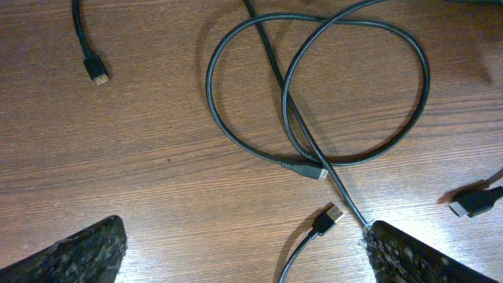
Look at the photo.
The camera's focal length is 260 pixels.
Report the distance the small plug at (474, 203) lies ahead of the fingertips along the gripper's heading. around 4.9 inches
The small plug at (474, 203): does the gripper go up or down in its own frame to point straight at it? down
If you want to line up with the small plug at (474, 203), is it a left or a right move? right
